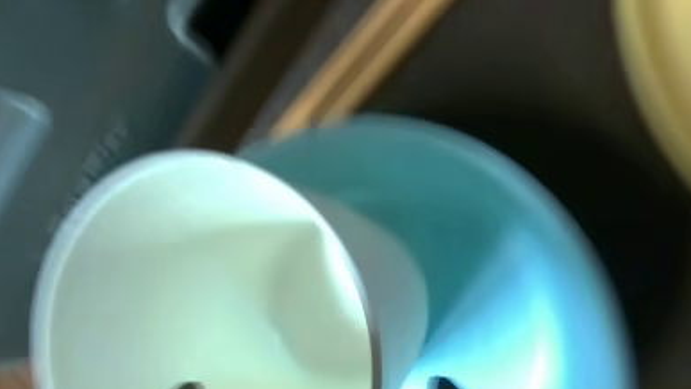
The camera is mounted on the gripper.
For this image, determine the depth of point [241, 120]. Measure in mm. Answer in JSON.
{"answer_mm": 199}
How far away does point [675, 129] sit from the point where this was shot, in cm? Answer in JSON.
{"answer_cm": 15.7}
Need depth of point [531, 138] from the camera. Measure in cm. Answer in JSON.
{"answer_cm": 17.3}
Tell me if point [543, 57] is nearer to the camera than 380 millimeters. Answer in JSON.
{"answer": true}
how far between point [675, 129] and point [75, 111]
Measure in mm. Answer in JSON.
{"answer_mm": 168}
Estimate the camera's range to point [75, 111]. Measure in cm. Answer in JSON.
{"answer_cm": 17.0}
